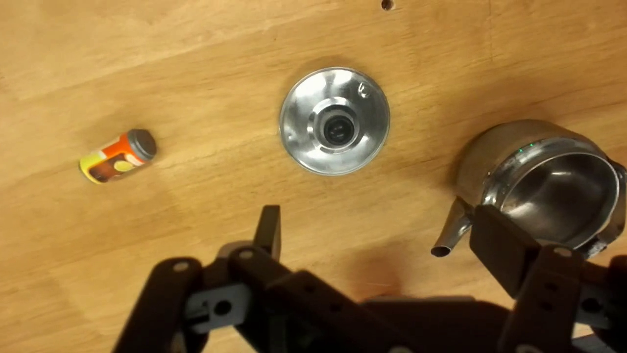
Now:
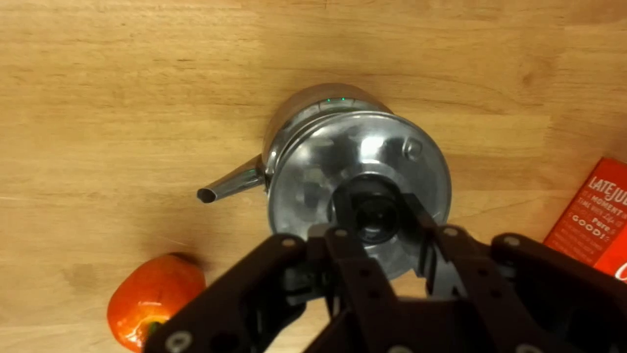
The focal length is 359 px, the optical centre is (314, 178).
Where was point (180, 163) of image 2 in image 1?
[380, 222]
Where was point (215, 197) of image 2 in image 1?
[450, 250]
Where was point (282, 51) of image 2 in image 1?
[457, 108]
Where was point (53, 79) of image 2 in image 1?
[278, 185]
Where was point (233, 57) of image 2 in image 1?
[416, 125]
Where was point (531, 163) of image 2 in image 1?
out of view
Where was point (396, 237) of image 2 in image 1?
moved
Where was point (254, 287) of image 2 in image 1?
on the gripper
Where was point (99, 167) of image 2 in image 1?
[317, 242]
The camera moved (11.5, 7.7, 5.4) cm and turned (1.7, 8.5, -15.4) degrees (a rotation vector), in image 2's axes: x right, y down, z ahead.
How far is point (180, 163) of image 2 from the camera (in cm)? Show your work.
In image 1: (380, 222)
Lens distortion: small
Corrected for the turn = (380, 222) rotated by (-1.7, -8.5, 15.4) degrees = (312, 241)
Parallax in x = 312 − 180 = 132 px
Pixels from centre = 312 − 314 = -2 px
Depth = (focal length × move right − pixels from centre × move ahead) / parallax = (359 × 11.5 − (-2) × 5.4) / 132 = (4128.5 − (-10.8)) / 132 = 4139.3 / 132 = 31.4 cm
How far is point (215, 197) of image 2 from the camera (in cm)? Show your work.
In image 1: (450, 250)
Lens distortion: small
Corrected for the turn = (450, 250) rotated by (-1.7, -8.5, 15.4) degrees = (369, 284)
Parallax in x = 369 − 215 = 154 px
Pixels from centre = 369 − 314 = 55 px
Depth = (focal length × move right − pixels from centre × move ahead) / parallax = (359 × 11.5 − 55 × 5.4) / 154 = (4128.5 − 297) / 154 = 3831.5 / 154 = 24.9 cm
